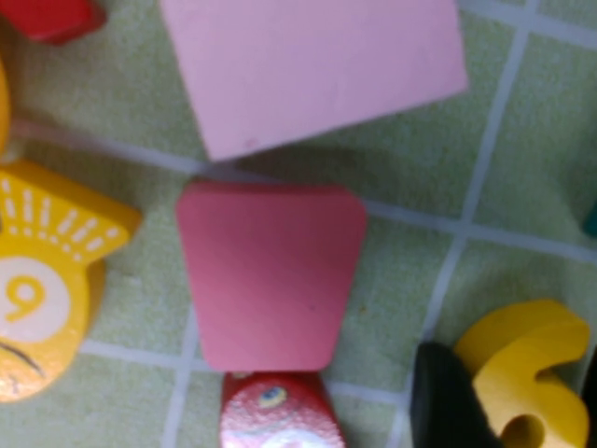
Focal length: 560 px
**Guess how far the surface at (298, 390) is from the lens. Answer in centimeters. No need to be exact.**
Estimated at 10cm.

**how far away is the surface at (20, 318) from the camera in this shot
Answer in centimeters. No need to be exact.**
I'd estimate 9cm.

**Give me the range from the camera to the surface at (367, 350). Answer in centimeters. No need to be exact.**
It's 11cm away.

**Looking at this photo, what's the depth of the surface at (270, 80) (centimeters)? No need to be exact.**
Maybe 7cm.

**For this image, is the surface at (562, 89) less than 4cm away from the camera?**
Nope.

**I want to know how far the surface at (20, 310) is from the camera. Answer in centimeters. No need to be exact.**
The camera is 9cm from the surface at (20, 310).

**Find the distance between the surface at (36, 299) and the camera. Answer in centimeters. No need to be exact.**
Estimated at 9cm.

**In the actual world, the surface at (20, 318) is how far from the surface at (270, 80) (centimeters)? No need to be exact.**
Around 6cm.

